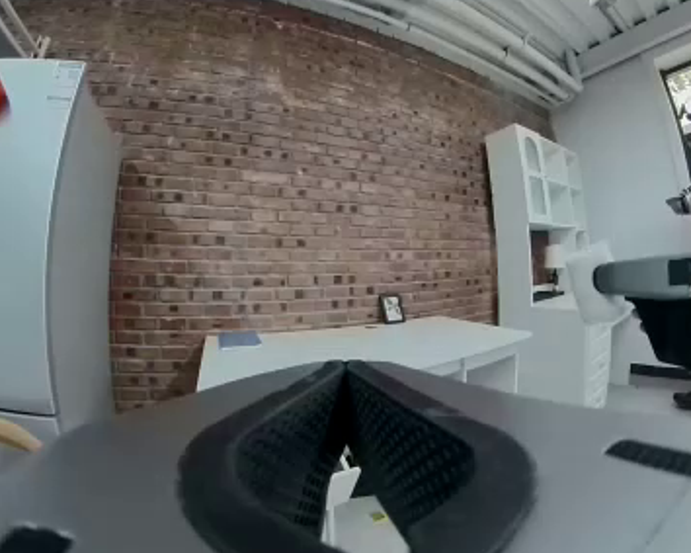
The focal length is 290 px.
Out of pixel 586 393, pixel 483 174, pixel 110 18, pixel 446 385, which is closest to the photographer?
pixel 446 385

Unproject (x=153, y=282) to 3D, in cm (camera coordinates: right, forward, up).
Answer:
(-78.2, 109.1, -4.7)

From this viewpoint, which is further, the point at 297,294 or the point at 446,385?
the point at 297,294

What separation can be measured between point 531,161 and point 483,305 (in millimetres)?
1011

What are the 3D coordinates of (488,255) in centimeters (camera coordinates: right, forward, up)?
(96.7, 188.5, 12.3)

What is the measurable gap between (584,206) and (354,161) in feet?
7.25

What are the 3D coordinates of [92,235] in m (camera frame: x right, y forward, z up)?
(-0.813, 0.771, 0.100)

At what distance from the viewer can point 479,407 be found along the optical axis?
0.08 m

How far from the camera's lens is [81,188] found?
2.067 ft

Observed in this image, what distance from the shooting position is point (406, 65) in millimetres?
1583

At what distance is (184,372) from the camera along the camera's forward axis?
3.798ft

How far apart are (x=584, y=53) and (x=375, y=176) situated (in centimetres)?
260.0

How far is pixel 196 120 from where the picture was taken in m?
1.11

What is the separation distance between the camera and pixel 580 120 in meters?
2.09

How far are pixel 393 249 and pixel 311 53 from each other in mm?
1174

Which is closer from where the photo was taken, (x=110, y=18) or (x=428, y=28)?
(x=110, y=18)

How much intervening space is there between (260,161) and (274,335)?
783 millimetres

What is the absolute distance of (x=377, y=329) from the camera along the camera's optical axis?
139.9cm

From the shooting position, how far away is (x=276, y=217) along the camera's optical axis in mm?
1295

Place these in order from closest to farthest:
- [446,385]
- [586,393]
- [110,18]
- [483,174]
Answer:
[446,385], [110,18], [586,393], [483,174]

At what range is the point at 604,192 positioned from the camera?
2038 mm

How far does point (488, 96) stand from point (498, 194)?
89.8 cm

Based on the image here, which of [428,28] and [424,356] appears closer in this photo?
[424,356]
